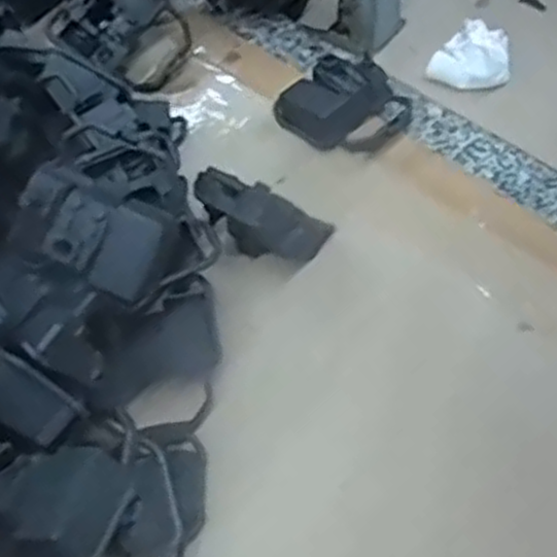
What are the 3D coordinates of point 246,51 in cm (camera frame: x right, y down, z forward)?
(-2.0, -15.3, 54.7)

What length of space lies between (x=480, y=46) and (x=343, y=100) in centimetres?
11.3

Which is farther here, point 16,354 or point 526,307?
point 526,307

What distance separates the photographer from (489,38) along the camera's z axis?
1.702 ft

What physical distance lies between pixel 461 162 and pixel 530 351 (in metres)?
0.138

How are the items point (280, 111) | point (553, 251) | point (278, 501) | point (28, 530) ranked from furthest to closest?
1. point (280, 111)
2. point (553, 251)
3. point (278, 501)
4. point (28, 530)

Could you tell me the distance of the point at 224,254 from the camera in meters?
0.429

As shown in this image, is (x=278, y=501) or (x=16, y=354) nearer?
(x=16, y=354)

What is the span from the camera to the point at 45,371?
33.6 cm

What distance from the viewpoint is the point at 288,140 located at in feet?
1.626

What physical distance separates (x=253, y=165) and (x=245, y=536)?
21.5cm

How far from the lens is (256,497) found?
1.294ft

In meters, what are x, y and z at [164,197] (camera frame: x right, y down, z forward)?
(-0.052, -0.039, 0.389)

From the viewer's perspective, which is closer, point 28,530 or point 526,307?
point 28,530

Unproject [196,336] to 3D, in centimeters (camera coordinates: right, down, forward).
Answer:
(-4.0, 2.9, 41.7)

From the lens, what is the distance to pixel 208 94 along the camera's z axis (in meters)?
0.525

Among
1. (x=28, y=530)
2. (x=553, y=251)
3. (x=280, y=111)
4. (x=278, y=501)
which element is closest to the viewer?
(x=28, y=530)

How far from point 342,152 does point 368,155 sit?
1.6 cm

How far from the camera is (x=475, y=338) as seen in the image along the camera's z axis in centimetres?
42.1

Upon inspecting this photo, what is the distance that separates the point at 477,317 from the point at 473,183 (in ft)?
0.314

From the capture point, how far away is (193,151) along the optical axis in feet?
1.620

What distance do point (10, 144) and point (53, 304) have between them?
107mm

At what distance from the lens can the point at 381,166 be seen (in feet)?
1.587
